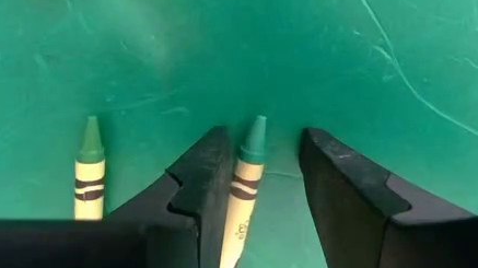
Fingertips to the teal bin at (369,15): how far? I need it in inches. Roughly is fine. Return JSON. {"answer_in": 2}
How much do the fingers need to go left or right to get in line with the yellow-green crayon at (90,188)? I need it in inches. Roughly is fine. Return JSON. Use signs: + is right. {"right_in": -2}
